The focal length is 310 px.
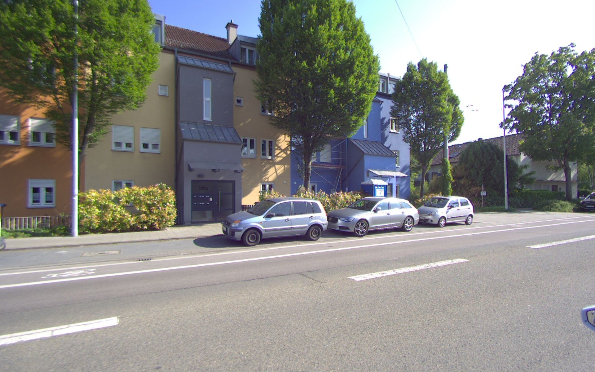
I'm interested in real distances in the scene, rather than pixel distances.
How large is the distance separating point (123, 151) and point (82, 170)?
1.99m

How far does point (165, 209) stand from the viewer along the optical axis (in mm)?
12787

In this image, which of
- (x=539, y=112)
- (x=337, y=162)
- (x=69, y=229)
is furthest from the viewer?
(x=539, y=112)

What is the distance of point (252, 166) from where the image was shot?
1907cm

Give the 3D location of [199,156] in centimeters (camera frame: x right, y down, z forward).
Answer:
(-495, -152, 1502)

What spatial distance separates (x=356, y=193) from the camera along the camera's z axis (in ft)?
58.6

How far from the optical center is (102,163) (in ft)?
49.9

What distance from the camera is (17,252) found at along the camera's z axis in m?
8.62

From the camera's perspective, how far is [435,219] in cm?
1555

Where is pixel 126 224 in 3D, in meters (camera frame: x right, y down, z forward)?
(-6.81, 1.38, 11.99)

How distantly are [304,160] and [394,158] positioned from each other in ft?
34.1

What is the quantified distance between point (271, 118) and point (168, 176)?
6408mm

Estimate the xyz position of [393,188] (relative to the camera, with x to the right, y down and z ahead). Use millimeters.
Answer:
(6575, 0, 21446)

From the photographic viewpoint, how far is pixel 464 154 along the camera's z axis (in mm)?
30996

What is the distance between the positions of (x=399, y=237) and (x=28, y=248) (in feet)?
37.9

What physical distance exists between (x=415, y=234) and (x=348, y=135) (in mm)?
11501

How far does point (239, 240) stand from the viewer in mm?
10747

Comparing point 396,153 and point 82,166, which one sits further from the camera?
point 396,153

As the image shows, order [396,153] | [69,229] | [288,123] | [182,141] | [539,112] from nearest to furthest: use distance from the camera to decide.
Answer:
[69,229] → [182,141] → [288,123] → [396,153] → [539,112]

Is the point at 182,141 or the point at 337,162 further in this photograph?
the point at 337,162

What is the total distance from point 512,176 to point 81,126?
38.2m

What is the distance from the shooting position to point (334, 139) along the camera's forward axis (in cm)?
2215

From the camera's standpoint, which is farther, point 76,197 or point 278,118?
point 278,118
